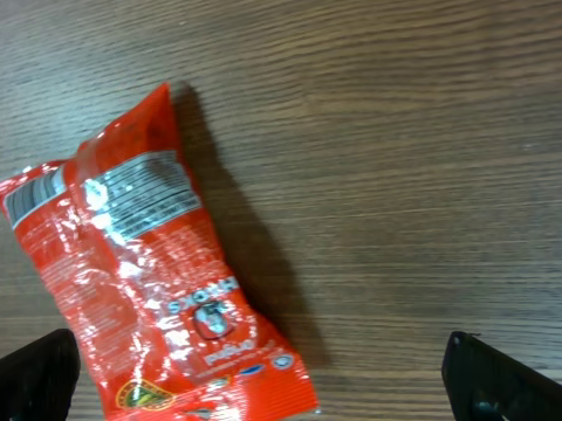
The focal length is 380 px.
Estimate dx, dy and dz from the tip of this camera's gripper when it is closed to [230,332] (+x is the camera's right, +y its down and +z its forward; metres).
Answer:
(-0.017, 0.019, 0.070)

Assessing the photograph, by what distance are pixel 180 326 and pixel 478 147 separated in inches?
5.80

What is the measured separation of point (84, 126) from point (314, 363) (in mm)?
170

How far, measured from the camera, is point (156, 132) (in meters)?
0.163

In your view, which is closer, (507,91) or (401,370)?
(507,91)

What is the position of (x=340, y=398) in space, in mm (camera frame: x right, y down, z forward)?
(29, 93, 189)

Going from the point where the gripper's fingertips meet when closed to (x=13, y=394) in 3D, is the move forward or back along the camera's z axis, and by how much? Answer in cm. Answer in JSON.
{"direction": "back", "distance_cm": 2.7}

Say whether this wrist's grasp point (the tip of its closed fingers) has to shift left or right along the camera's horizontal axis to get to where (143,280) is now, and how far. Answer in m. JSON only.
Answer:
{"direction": "left", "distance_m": 0.055}

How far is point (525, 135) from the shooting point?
15.5 cm

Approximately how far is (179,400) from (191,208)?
0.305 ft

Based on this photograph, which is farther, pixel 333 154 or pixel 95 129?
pixel 95 129

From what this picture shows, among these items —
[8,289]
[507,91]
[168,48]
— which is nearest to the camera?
[507,91]

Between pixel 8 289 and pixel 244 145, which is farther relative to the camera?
pixel 8 289

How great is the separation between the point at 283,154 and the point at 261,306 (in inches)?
3.00

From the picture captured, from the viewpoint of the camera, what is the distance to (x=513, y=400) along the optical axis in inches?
2.84

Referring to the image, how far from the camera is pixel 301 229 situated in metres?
0.180

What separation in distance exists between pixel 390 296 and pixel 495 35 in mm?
116

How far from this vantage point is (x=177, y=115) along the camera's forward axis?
0.601 ft

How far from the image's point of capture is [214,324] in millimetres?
164

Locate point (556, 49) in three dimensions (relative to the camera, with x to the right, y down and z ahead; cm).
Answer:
(10.4, -6.1, 14.8)

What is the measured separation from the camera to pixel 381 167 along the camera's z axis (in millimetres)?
168

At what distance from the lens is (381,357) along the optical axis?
182mm

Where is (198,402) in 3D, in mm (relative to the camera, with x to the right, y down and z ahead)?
(-39, 91, 178)

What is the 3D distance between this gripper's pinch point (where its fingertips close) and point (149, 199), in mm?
89

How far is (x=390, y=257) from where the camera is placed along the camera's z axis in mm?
174

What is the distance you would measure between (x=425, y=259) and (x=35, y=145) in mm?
211

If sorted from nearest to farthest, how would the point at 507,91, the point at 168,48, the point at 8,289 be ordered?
the point at 507,91 < the point at 168,48 < the point at 8,289
